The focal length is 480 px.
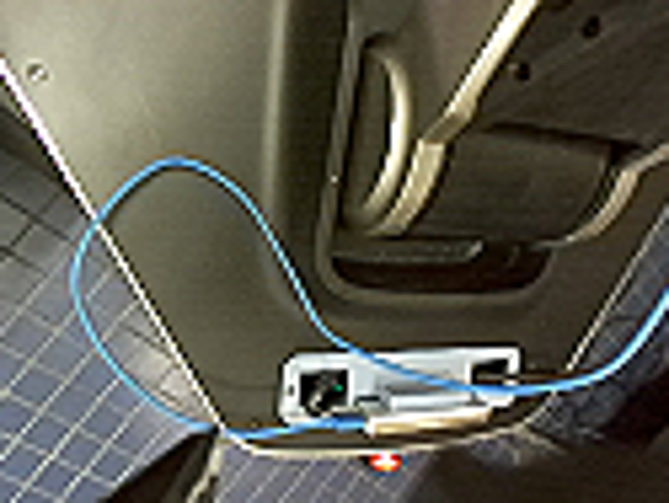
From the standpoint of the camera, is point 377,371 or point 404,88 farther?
point 377,371

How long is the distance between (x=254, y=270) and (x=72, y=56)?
176mm

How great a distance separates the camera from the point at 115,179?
0.294 meters

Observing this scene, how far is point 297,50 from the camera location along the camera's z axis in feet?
1.058

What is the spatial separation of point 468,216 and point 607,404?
40.62 inches

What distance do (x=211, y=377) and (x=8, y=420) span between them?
45.8 cm

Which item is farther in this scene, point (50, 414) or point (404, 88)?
point (50, 414)

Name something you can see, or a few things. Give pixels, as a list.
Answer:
- blue cable (82, 254)

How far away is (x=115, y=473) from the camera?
681 millimetres

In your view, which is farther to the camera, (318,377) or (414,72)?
(318,377)

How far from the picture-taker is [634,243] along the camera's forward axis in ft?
1.588

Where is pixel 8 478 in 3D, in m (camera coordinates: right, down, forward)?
(-0.456, 0.319, 0.619)

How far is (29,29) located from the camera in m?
0.263

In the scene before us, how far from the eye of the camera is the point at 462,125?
26.3cm

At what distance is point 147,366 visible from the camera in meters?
0.668

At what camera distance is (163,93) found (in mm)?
304

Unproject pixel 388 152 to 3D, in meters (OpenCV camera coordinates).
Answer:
(0.030, -0.056, 0.277)

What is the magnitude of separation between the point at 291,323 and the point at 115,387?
42.8 cm
